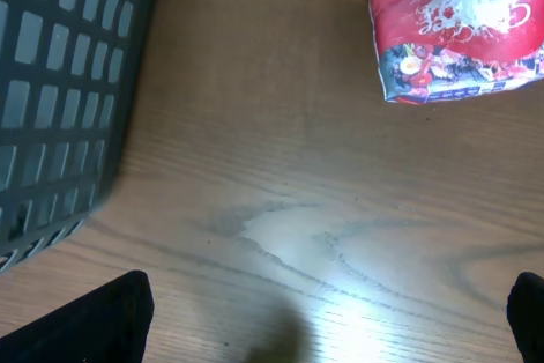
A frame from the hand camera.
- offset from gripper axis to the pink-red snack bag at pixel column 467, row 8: Right by 9.9 cm; up by 5.3 cm
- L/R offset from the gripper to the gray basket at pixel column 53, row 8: Left by 15.5 cm
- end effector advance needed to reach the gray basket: 15.6 cm
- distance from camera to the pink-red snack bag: 26.2 cm
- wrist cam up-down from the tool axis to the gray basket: Up by 5.7 cm
